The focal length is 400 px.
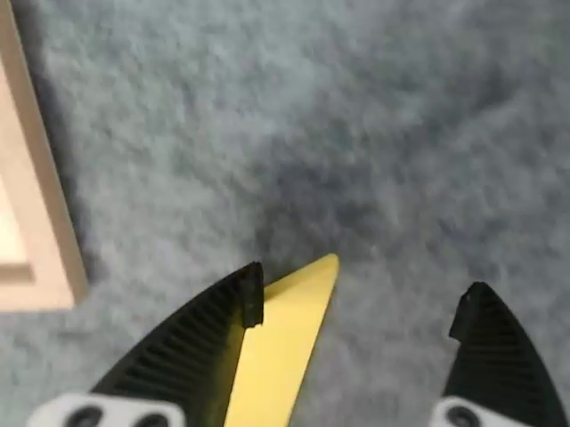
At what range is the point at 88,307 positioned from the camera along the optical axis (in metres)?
0.13

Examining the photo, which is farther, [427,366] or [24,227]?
[427,366]

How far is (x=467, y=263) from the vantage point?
12.4 centimetres

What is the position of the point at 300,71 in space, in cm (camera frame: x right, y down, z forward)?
(0.2, -3.7, 10.4)

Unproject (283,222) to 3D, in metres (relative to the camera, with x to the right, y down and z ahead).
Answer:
(-0.003, 0.003, 0.121)

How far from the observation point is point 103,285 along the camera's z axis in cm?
13.0

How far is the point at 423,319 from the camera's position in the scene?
13.2cm

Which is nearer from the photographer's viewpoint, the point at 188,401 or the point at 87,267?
the point at 188,401

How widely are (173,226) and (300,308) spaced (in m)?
0.05

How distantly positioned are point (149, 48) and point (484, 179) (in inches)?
3.81

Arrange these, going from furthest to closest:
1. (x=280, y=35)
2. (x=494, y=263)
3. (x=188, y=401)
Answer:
(x=494, y=263)
(x=280, y=35)
(x=188, y=401)

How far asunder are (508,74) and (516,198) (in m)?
0.04

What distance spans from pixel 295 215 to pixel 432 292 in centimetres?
5.1

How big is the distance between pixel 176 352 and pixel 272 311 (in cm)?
4.2

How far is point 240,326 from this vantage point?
0.11m

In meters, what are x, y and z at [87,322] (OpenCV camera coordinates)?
(-0.069, 0.037, 0.136)

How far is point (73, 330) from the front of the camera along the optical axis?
13.7 cm

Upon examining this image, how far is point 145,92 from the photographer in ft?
0.35

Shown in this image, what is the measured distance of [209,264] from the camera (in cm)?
12.7

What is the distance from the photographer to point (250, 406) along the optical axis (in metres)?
0.14

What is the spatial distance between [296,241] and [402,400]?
0.242 ft

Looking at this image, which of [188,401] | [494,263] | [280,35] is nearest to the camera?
[188,401]

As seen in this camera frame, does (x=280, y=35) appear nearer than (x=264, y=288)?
Yes
